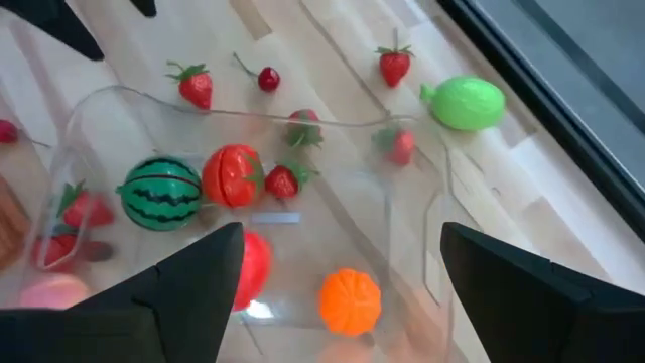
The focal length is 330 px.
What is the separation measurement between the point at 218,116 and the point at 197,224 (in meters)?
0.110

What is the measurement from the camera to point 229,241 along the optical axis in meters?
0.090

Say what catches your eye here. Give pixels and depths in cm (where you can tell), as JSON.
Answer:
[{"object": "striped watermelon", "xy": [159, 192], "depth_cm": 24.8}, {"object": "orange fruit", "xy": [351, 300], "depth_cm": 25.6}, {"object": "tomato", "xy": [232, 173], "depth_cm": 26.3}, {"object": "clear tupperware", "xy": [404, 218]}]

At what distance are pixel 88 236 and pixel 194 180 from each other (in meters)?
0.118

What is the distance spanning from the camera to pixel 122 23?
35.6 centimetres

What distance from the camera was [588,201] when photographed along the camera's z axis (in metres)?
0.327

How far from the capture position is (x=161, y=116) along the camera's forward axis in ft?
1.081

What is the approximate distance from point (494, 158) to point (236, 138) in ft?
0.860

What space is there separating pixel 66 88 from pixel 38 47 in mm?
59

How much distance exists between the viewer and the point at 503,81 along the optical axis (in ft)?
1.176

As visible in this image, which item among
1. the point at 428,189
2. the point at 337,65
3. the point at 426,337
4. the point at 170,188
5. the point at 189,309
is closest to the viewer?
the point at 189,309

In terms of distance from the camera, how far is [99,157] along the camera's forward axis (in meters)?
0.315

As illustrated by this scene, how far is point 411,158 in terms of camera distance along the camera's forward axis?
33.1 centimetres

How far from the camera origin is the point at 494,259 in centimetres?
8.2

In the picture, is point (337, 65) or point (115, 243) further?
point (337, 65)

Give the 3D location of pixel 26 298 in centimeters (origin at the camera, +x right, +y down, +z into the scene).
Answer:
(-21.9, 8.7, 24.2)

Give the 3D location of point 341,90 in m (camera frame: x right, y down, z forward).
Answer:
(0.021, -0.096, 0.347)

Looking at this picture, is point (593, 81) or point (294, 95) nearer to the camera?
point (294, 95)
